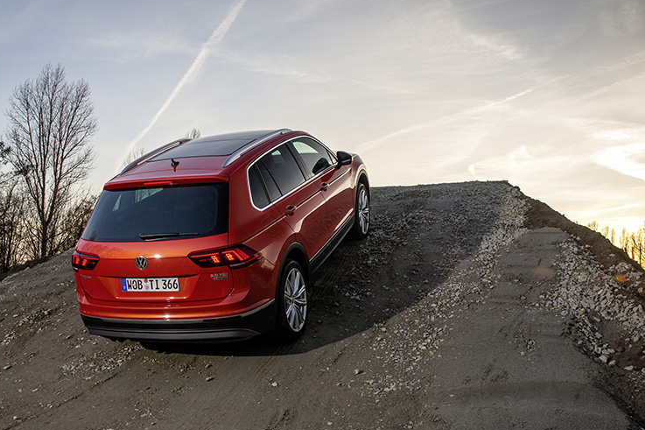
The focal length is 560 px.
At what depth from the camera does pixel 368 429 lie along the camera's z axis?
4328mm

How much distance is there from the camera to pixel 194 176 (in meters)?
5.16

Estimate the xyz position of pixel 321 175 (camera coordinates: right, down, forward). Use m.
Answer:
(-0.01, -0.49, 7.08)

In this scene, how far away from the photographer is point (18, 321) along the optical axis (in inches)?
321

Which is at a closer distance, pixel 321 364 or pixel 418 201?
pixel 321 364

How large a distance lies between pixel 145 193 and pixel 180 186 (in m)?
0.38

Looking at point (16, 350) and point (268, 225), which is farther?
point (16, 350)

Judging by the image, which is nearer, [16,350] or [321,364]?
[321,364]

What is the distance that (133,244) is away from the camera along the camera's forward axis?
5.11 metres

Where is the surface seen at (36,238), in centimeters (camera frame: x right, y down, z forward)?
(-1663, 139, 3251)

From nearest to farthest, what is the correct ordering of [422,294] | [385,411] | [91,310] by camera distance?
[385,411], [91,310], [422,294]

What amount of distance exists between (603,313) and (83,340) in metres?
6.25

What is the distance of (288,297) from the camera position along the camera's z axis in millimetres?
5692

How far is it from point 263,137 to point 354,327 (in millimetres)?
2439

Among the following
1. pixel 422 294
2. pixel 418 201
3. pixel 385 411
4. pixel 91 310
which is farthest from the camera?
pixel 418 201

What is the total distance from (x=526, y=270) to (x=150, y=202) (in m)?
4.84

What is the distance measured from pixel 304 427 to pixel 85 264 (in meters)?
2.65

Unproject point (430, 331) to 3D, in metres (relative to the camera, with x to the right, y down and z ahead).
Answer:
(1.19, 1.28, 6.10)

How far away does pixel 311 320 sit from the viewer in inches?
257

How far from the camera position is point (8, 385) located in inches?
238

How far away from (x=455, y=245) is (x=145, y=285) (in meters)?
5.05

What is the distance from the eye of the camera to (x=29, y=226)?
32394 mm

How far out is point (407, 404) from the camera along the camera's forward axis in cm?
470
